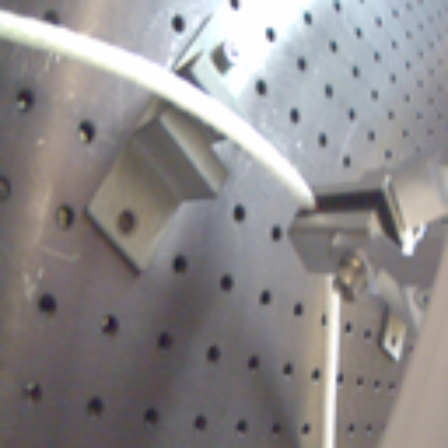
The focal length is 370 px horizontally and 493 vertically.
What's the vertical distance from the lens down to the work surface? around 12.9 cm
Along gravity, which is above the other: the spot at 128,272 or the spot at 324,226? the spot at 324,226
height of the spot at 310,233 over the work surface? around 4.9 cm
